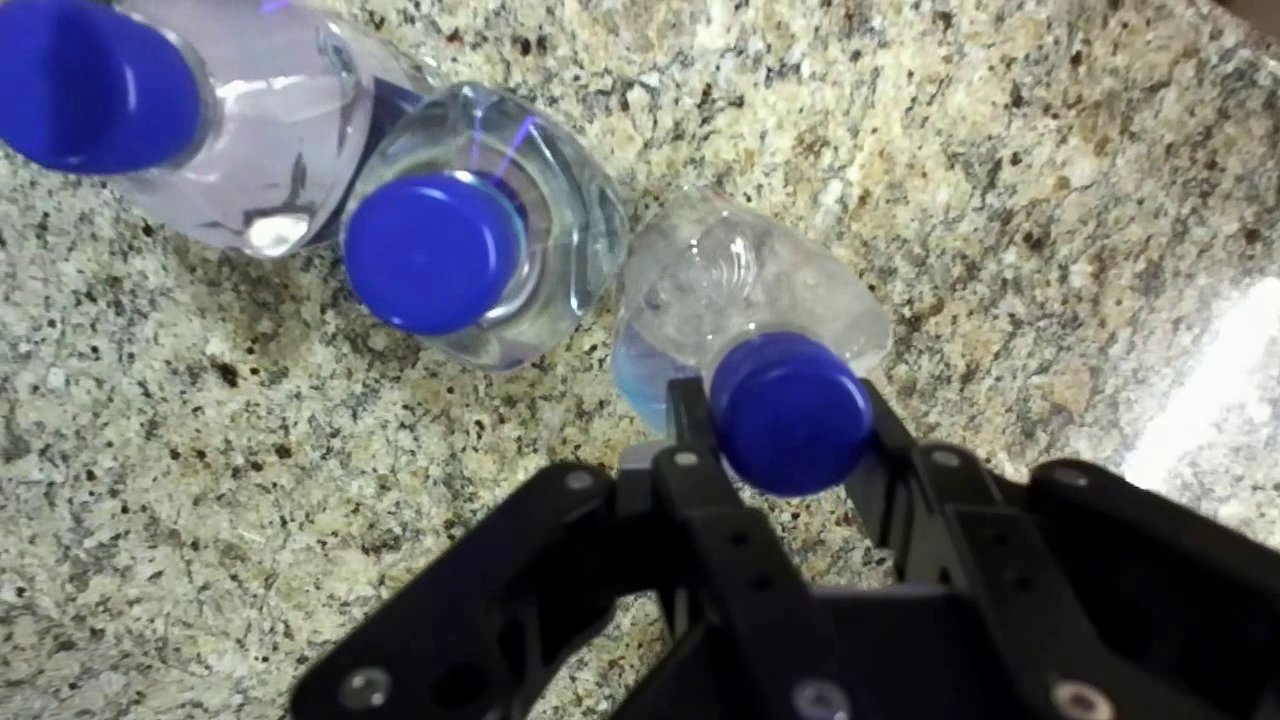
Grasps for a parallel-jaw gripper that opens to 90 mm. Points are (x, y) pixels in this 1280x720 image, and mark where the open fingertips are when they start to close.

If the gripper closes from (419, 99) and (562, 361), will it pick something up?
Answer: Yes

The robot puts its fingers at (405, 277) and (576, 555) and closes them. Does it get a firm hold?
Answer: No

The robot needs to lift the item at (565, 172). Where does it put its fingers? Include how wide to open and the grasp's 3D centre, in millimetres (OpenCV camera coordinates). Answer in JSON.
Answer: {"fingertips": [[391, 88], [570, 375]], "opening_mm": 72, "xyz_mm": [-35, -27, 162]}

